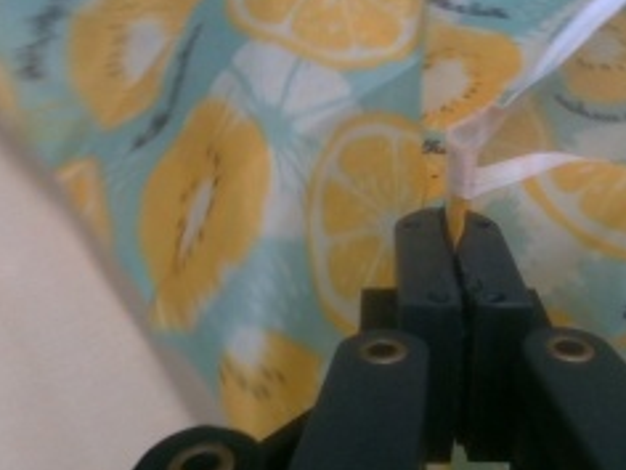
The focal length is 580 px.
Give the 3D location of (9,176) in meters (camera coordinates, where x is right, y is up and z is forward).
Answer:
(-0.092, 0.018, 0.190)

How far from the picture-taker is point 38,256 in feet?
0.581

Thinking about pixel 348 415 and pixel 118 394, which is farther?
pixel 118 394

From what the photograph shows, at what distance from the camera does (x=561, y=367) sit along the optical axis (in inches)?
2.54

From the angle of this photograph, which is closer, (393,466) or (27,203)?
(393,466)

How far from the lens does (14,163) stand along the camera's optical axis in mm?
191

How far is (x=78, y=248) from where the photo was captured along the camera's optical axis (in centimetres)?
17.7

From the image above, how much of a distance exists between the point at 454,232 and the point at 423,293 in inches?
0.98

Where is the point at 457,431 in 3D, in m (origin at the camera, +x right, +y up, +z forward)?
(0.021, -0.028, 0.081)

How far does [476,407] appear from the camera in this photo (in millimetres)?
78

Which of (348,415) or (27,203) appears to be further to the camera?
(27,203)

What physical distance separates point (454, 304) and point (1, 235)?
0.151 metres

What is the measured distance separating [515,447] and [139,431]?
0.108 meters

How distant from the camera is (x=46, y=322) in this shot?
6.65 inches

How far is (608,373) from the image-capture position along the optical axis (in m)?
0.063

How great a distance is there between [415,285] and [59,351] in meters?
0.119

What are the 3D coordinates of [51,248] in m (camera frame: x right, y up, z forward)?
(-0.075, -0.004, 0.178)

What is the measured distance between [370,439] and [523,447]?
0.088ft

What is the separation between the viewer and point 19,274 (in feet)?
0.574

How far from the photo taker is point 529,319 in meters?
0.075
